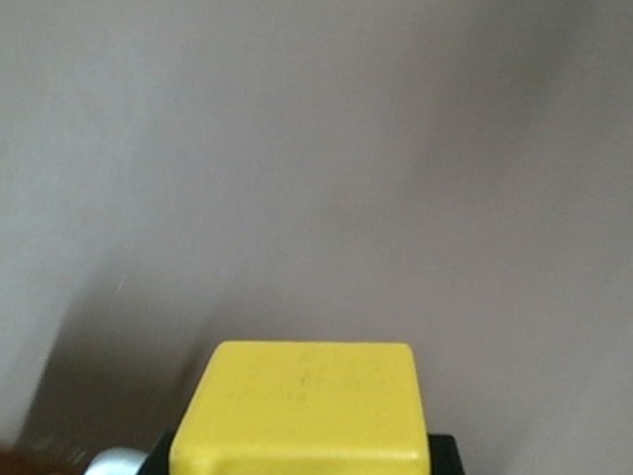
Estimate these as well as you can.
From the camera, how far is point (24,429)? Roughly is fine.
52 centimeters

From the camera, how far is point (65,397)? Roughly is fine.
52 centimeters

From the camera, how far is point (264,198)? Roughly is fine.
49 centimeters

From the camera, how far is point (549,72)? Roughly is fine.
47 centimeters

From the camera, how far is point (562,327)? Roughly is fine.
52 centimeters

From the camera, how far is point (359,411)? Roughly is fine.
14 centimeters

